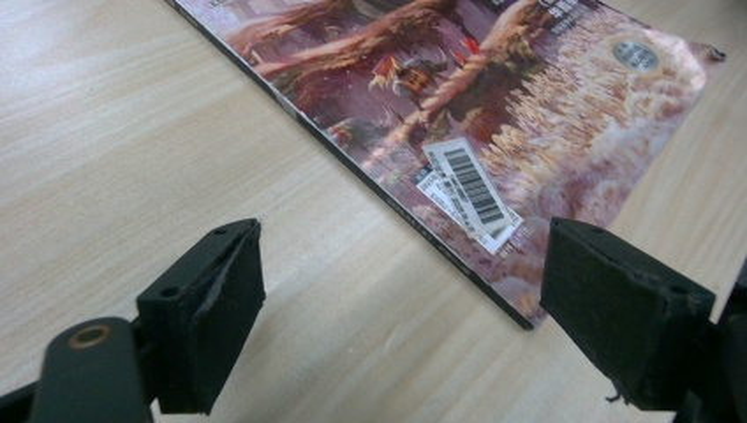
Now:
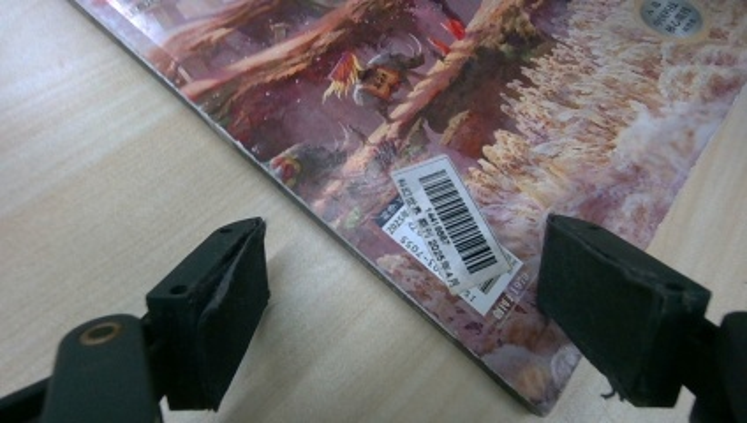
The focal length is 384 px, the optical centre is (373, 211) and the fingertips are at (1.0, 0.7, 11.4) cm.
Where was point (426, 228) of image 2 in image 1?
[450, 188]
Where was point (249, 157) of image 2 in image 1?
[310, 125]
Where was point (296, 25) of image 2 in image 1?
[346, 29]
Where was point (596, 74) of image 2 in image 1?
[578, 92]
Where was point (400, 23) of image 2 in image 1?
[429, 37]
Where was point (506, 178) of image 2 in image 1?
[509, 160]
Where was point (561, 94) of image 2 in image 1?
[551, 103]
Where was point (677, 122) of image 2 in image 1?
[637, 133]
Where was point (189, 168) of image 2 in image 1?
[258, 130]
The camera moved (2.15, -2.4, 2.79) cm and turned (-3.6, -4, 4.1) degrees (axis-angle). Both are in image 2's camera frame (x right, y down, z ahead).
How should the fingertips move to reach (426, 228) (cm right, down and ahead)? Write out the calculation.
In image 1: (450, 188)
Lens distortion: small
Corrected for the turn = (450, 188) rotated by (3.6, 4, -4.1) degrees = (476, 157)
Shift in y = 157 - 228 = -71 px
Pixels from centre = 157 - 211 = -54 px
Depth = (focal length * move down - pixels from centre * move ahead) / shift = (384 * (-2.4) - (-54) * 2.79) / (-71) = (-921.6 - (-150.66)) / (-71) = -770.94 / (-71) = 10.9 cm
Right of the camera = (x - centre x) * depth / focal length = (426 - 373) * 10.9 / 384 = 1.5 cm
Down from the camera = (y - centre y) * depth / focal length = (228 - 211) * 10.9 / 384 = 0.5 cm
Offset = (right, down, depth) - fingertips = (1.5, 0.5, 10.9) - (1.0, 0.7, 11.4) = (0.5, -0.2, -0.5) cm
Between the fingers? yes
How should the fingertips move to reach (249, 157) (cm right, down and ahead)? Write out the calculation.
In image 1: (310, 125)
Lens distortion: small
Corrected for the turn = (310, 125) rotated by (3.6, 4, -4.1) degrees = (330, 104)
Shift in x = 330 - 249 = 81 px
Pixels from centre = 330 - 373 = -43 px
Depth = (focal length * move right - pixels from centre * move ahead) / shift = (384 * 2.15 - (-43) * 2.79) / 81 = (825.6 - (-119.97)) / 81 = 945.57 / 81 = 11.7 cm
Right of the camera = (x - centre x) * depth / focal length = (249 - 373) * 11.7 / 384 = -3.8 cm
Down from the camera = (y - centre y) * depth / focal length = (157 - 211) * 11.7 / 384 = -1.6 cm
Offset = (right, down, depth) - fingertips = (-3.8, -1.6, 11.7) - (1.0, 0.7, 11.4) = (-4.8, -2.3, 0.3) cm
Between the fingers? no
